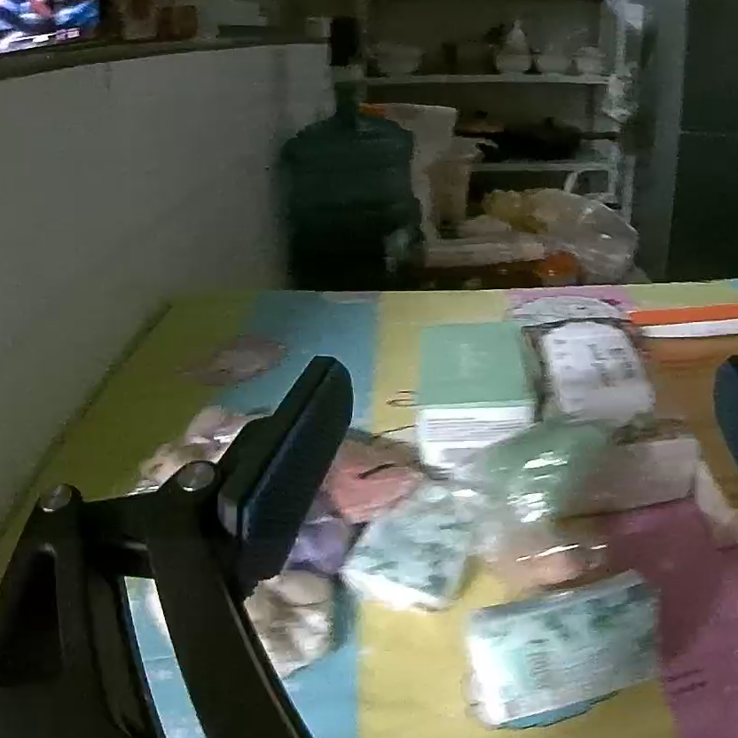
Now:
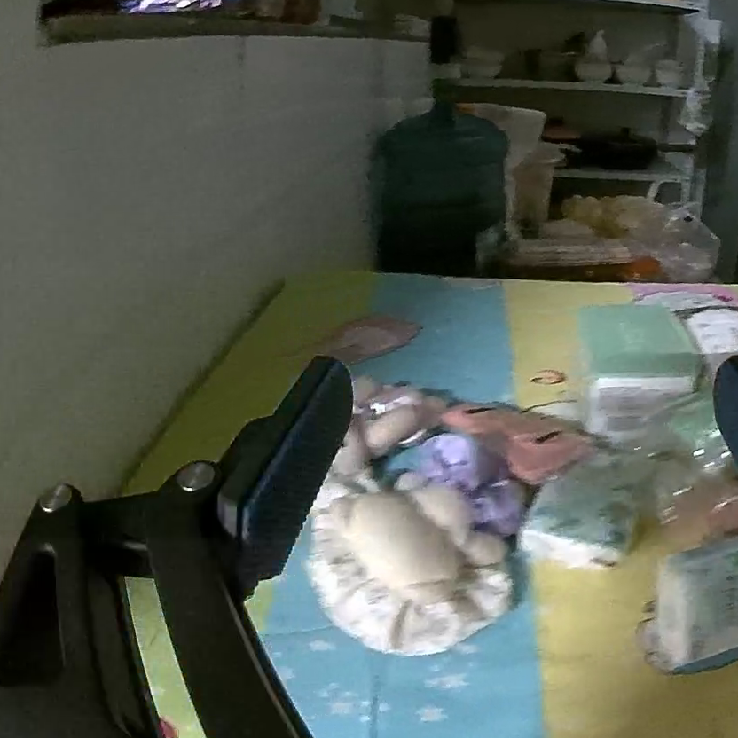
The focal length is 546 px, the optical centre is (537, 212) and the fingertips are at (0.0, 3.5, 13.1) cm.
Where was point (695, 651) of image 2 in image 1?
[510, 710]
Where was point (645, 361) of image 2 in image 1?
[481, 388]
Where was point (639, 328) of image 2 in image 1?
[482, 350]
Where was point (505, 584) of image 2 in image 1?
[324, 625]
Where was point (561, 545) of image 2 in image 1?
[383, 587]
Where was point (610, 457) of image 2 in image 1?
[444, 491]
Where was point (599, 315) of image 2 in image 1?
[441, 336]
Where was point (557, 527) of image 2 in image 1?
[376, 568]
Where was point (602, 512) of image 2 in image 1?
[423, 554]
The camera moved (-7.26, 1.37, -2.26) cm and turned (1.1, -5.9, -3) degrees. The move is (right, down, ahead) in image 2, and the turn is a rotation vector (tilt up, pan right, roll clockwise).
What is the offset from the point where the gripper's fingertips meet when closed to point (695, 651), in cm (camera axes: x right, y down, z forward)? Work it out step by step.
In image 1: (510, 710)
Lens distortion: too large to triangulate
Depth by eye ≈ 16.2 cm
Right of the camera ≈ 6.5 cm
Down from the camera ≈ 18.0 cm
Offset = (right, down, depth) − fingertips = (6.5, 18.0, 16.2) − (0.0, 3.5, 13.1) = (6.5, 14.5, 3.1) cm
Would the fingertips close on that exact spot? no
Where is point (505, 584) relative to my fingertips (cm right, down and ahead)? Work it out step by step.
In image 1: (324, 625)
Lens distortion: too large to triangulate
Depth by eye ≈ 20.7 cm
Right of the camera ≈ -1.5 cm
Down from the camera ≈ 17.1 cm
Offset = (right, down, depth) − fingertips = (-1.5, 17.1, 20.7) − (0.0, 3.5, 13.1) = (-1.5, 13.6, 7.6) cm
Would the fingertips close on that exact spot? no
